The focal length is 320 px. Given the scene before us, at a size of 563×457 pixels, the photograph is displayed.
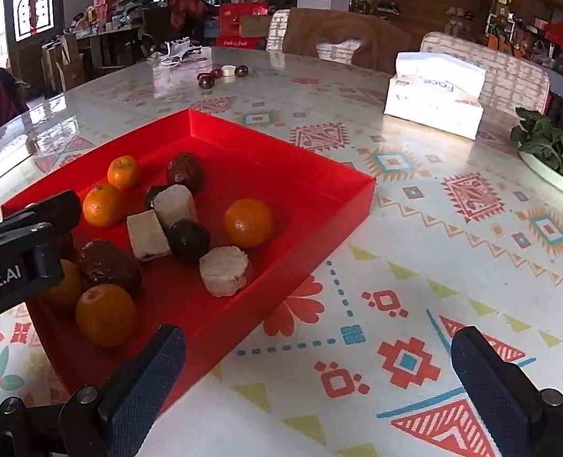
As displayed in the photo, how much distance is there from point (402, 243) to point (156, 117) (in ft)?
1.22

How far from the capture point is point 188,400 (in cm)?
14.1

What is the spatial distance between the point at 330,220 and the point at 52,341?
19.2 centimetres

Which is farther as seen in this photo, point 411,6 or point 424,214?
point 411,6

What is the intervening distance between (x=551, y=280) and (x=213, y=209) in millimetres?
287

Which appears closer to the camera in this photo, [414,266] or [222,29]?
[414,266]

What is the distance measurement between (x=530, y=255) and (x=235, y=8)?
296.6 centimetres

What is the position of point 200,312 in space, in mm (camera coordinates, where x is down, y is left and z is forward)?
(48, 48, 178)

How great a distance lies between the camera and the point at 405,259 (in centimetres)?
21.4

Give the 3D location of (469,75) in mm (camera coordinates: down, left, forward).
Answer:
(-222, -261, 361)

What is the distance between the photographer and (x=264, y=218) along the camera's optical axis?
0.674 ft

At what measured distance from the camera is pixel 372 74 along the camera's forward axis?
63.4 cm

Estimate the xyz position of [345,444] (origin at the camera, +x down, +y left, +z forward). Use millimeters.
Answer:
(102, -27, 123)

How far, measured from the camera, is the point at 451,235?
233 mm

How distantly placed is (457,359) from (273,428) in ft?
0.30

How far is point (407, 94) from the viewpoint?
0.39m

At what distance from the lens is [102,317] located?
0.462 ft

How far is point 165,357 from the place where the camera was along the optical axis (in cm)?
8.8

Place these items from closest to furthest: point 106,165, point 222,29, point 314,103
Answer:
point 106,165 < point 314,103 < point 222,29

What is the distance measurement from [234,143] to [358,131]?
0.16 m

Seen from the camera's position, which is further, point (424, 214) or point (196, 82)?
point (196, 82)

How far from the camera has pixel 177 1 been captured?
107.70 inches

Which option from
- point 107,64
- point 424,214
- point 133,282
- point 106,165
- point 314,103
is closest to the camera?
point 133,282
